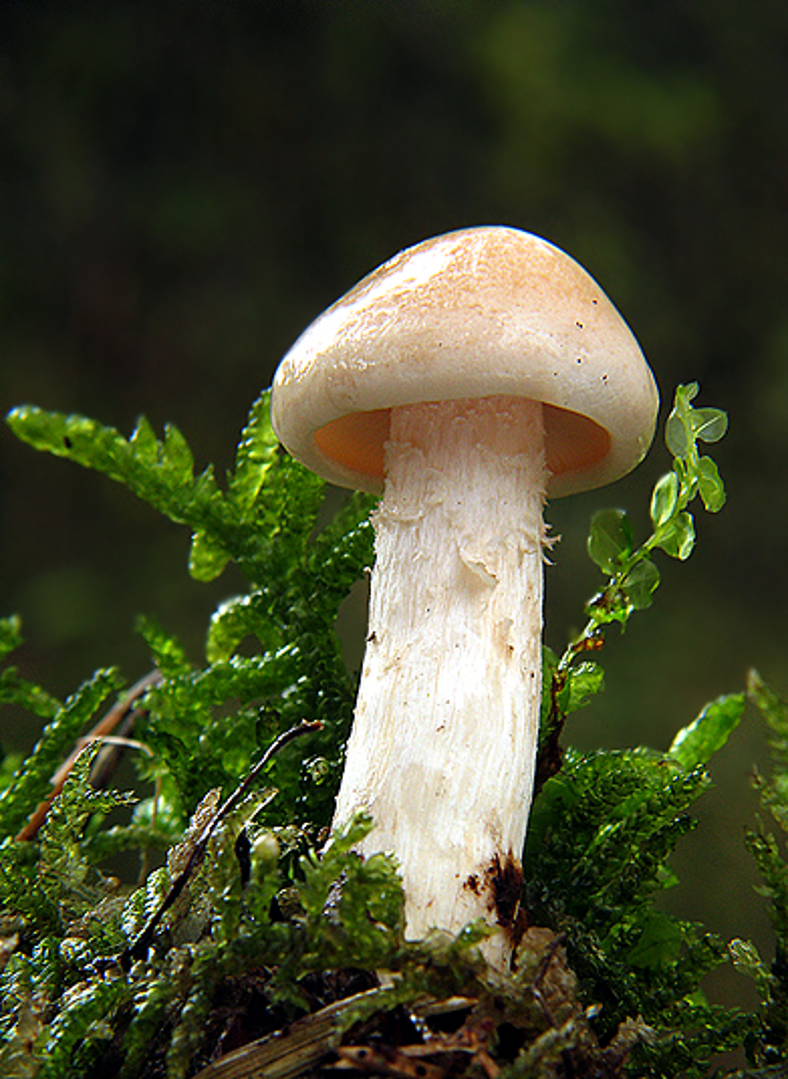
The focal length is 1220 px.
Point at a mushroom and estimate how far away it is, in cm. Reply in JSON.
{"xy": [460, 535], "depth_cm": 9.4}
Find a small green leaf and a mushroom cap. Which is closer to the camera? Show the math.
Small green leaf: pixel (708, 733), depth ≈ 11.4 cm
Mushroom cap: pixel (470, 355), depth ≈ 8.5 cm
Compare the depths: 8.5 < 11.4
Closer to the camera: mushroom cap
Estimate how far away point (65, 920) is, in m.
0.090
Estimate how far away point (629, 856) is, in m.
0.095
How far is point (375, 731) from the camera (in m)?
0.091
